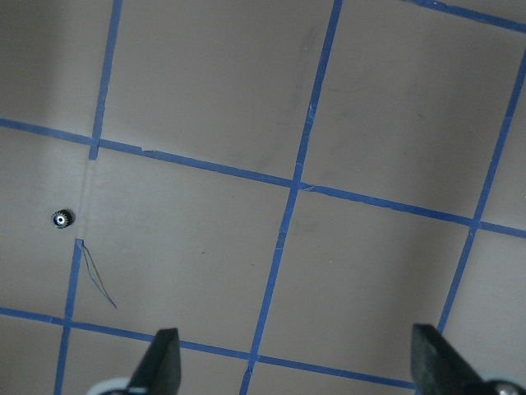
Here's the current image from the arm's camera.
Query: How far is the small black bearing gear laterally from where the fingertips are (inches)? No need to be exact.
Result: left: 10
Query: Tell me the distance from the camera to the small black bearing gear. Give it in inches. No need to be exact.
Result: 18
